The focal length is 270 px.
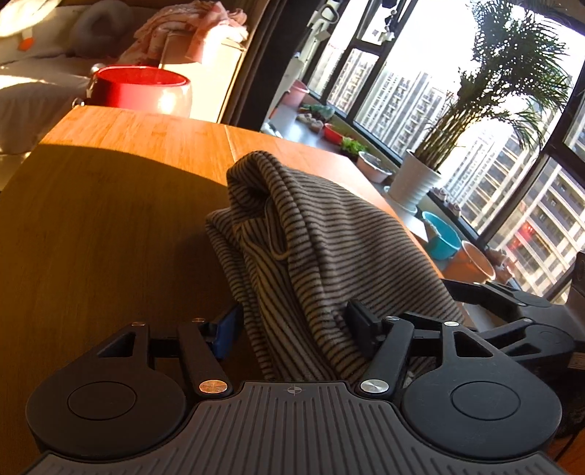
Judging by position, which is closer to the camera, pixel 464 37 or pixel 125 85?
pixel 125 85

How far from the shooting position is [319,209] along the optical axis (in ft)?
0.494

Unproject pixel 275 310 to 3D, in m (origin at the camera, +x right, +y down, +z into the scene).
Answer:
(-0.009, 0.034, 0.135)

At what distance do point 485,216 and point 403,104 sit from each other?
135.6 cm

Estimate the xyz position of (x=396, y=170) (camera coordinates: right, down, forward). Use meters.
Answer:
(0.907, -0.628, 2.254)

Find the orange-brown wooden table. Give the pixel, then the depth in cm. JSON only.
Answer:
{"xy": [109, 219], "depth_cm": 19.1}

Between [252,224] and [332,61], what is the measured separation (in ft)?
12.728

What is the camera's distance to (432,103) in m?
2.022

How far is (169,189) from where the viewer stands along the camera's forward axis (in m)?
0.252

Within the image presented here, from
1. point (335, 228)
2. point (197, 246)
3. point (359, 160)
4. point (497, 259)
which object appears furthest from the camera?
point (359, 160)

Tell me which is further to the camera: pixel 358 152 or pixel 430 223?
pixel 358 152

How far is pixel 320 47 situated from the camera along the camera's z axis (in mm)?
3276

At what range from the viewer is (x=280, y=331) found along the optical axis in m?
0.130

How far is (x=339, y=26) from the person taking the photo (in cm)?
295.0

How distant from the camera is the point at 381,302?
0.497ft

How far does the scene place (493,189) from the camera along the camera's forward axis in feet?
5.248

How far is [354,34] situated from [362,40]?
0.232 m

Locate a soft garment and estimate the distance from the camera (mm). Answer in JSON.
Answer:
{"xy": [322, 249], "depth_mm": 139}

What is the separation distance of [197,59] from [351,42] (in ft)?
10.250

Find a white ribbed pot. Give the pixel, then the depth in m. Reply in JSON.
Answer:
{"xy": [417, 182], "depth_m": 1.742}
